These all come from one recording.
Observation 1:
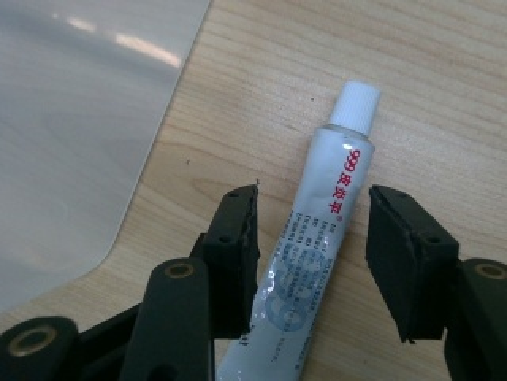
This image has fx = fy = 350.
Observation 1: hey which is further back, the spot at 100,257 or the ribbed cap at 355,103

spot at 100,257

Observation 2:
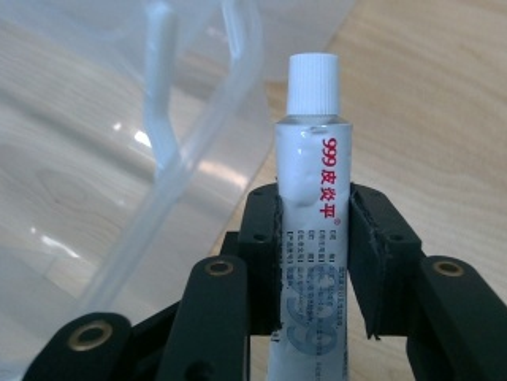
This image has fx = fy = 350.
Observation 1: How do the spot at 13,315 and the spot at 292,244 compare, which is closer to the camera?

spot at 292,244

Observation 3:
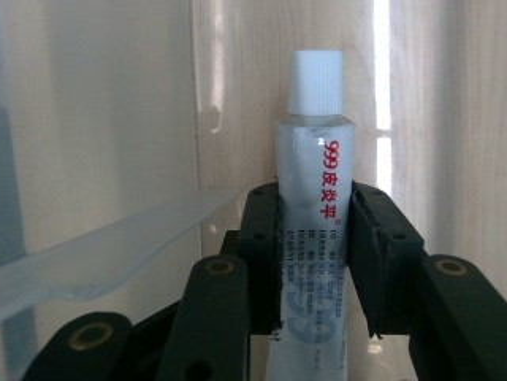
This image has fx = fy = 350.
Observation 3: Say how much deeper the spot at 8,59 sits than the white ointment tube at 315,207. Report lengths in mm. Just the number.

48

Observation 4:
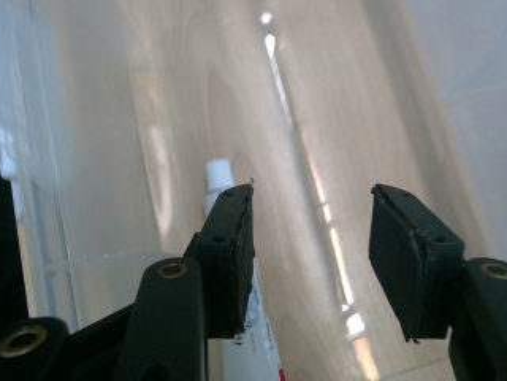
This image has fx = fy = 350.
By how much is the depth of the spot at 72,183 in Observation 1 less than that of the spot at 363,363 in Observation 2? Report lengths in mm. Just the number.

46

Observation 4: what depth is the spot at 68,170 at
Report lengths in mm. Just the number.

208

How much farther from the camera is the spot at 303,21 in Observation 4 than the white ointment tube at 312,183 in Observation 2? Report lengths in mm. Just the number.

136

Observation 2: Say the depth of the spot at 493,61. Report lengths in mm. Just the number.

234

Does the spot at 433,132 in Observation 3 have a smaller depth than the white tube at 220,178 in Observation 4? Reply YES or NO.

YES

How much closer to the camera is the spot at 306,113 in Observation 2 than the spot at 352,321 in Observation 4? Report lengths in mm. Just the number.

97

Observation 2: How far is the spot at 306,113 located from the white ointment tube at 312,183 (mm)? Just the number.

19

